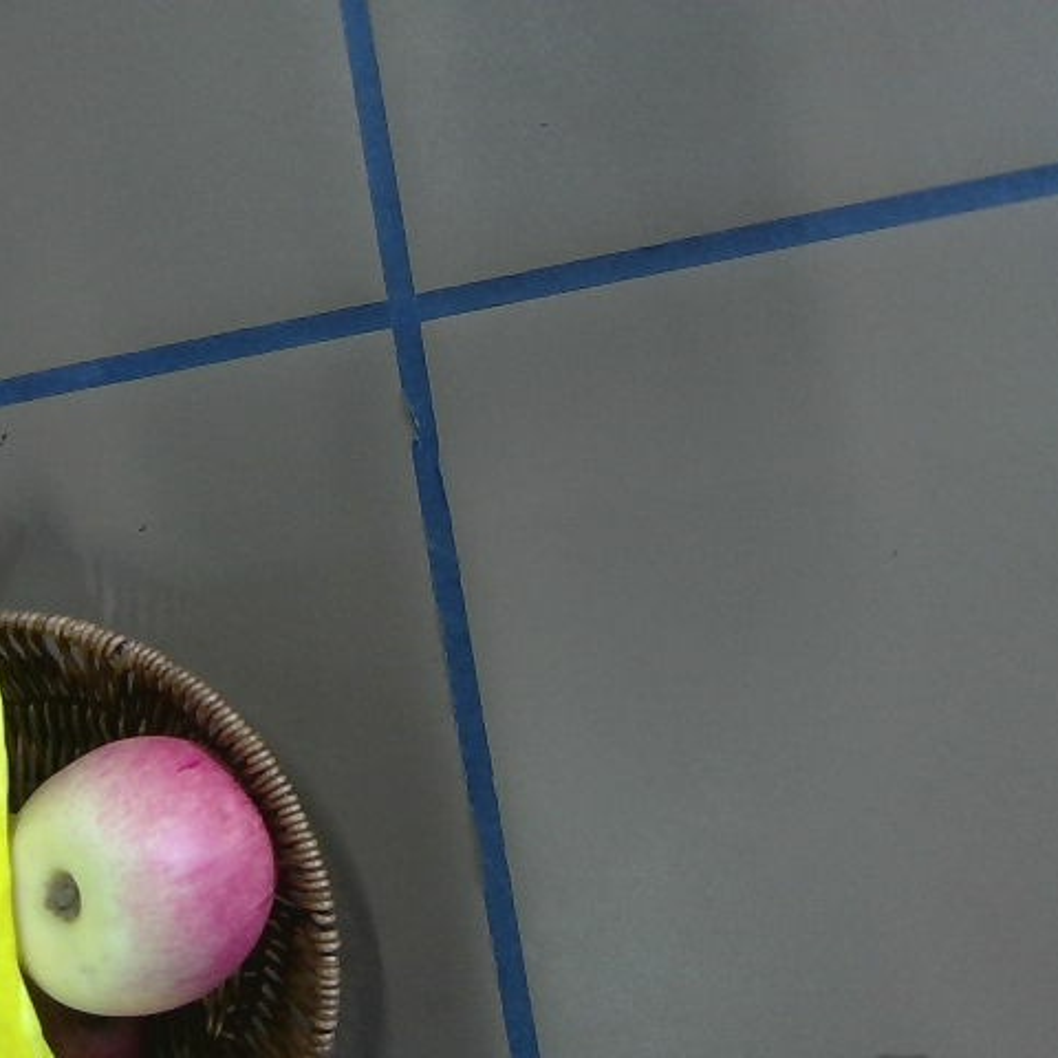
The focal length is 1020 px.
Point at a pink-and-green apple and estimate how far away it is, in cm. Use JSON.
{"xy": [139, 847], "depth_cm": 28.8}
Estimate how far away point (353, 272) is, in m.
0.365
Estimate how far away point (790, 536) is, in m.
0.344
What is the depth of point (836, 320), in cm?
34.1
